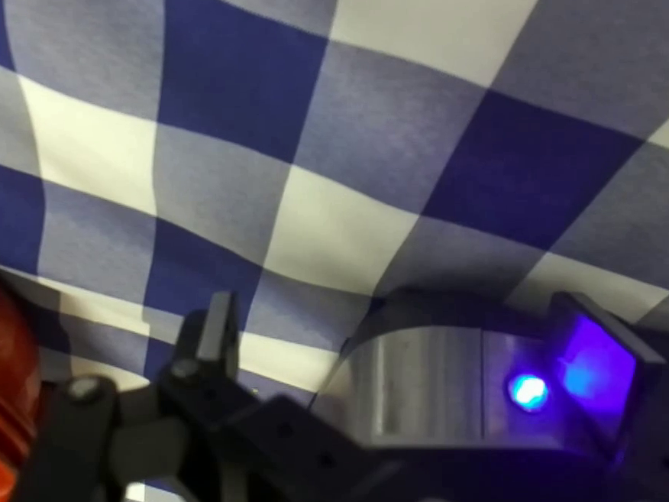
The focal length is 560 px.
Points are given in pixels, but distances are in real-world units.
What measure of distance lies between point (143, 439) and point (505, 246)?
4.53 inches

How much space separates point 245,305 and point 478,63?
4.80 inches

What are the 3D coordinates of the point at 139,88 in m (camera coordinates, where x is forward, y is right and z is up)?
(0.146, -0.052, 0.044)

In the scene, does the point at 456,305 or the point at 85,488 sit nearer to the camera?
the point at 85,488

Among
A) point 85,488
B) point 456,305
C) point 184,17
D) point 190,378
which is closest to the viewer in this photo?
point 85,488

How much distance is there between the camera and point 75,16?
132mm

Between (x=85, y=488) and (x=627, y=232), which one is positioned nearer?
(x=85, y=488)

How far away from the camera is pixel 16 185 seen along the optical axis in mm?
181

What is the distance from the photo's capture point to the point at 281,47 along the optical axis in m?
0.13

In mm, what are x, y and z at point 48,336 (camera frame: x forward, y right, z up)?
(257, -136, -41)

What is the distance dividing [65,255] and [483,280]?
0.486 ft

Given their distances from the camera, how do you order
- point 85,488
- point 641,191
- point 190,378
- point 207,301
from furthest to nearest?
point 207,301 → point 641,191 → point 190,378 → point 85,488

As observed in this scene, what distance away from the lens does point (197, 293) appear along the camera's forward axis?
8.21 inches

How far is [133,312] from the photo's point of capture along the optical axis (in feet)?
0.73

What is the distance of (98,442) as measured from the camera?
0.09 metres

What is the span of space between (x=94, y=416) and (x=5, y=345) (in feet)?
0.45

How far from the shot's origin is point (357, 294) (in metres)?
0.20

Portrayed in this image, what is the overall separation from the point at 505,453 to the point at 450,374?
6.1 cm

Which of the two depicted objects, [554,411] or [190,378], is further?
[554,411]

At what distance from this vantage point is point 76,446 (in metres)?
0.09

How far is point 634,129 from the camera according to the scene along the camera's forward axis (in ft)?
0.45

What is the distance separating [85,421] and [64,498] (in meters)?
0.02

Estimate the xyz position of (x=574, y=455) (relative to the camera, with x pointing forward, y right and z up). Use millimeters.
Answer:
(100, 41, -35)
